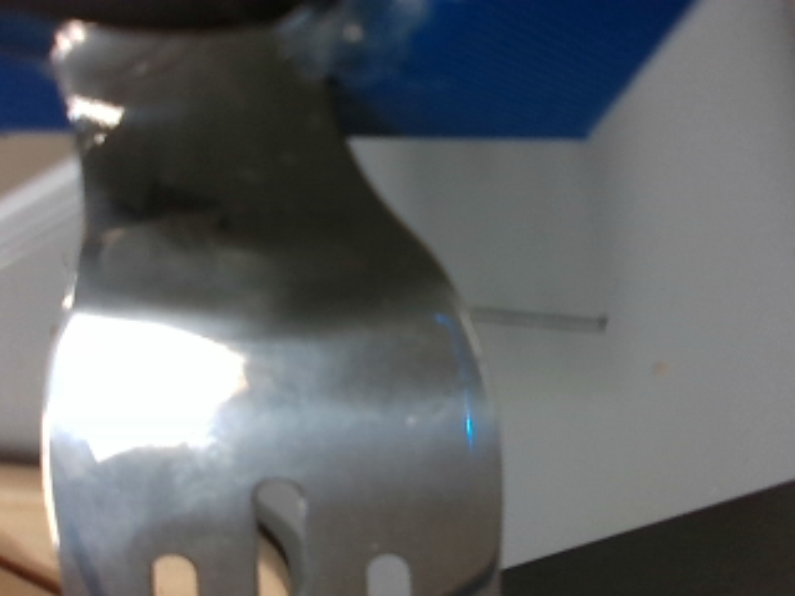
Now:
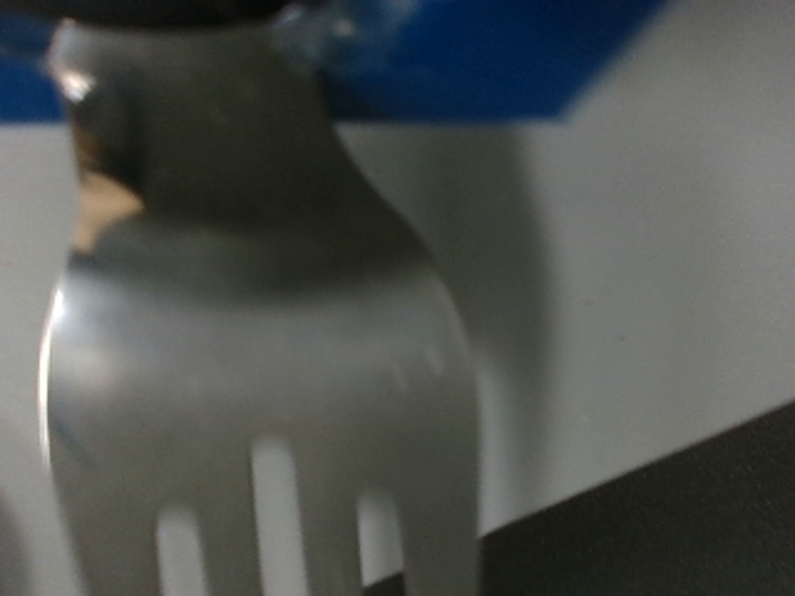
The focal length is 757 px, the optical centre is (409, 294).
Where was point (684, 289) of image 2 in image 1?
[651, 470]
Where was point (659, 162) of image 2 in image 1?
[645, 428]
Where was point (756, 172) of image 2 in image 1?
[687, 431]
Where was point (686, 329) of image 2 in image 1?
[650, 484]
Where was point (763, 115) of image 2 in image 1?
[692, 413]
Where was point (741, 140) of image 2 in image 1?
[681, 421]
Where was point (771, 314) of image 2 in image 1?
[689, 479]
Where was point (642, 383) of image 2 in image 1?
[627, 503]
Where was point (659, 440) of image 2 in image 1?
[633, 523]
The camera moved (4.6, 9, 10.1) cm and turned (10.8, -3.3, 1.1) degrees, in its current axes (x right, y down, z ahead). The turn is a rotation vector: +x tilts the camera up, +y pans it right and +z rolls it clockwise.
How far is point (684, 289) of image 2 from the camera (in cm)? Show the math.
Match in image 1: (651, 470)
Lens distortion: small
Corrected for the turn = (651, 470) rotated by (-10.8, 3.3, -1.1) degrees = (723, 629)
Shift in y = 629 − 289 = 340 px
Pixels from centre = 629 − 294 = 335 px
Depth = (focal length × move down − pixels from centre × move ahead) / shift = (757 × 9 − 335 × 10.1) / 340 = (6813 − 3383.5) / 340 = 3429.5 / 340 = 10.1 cm
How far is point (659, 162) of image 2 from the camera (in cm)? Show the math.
Match in image 1: (645, 428)
Lens distortion: small
Corrected for the turn = (645, 428) rotated by (-10.8, 3.3, -1.1) degrees = (712, 581)
Shift in y = 581 − 162 = 419 px
Pixels from centre = 581 − 294 = 287 px
Depth = (focal length × move down − pixels from centre × move ahead) / shift = (757 × 9 − 287 × 10.1) / 419 = (6813 − 2898.7) / 419 = 3914.3 / 419 = 9.3 cm
